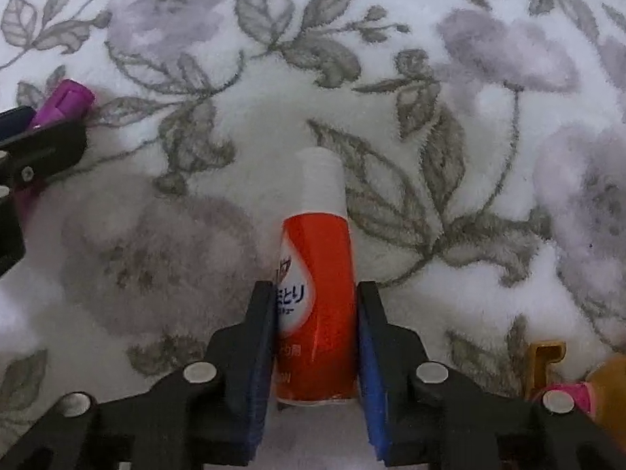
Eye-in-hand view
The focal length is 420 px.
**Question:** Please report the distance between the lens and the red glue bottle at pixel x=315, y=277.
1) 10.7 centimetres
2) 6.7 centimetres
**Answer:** 1) 10.7 centimetres

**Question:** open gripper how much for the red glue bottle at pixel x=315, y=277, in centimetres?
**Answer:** 2.1 centimetres

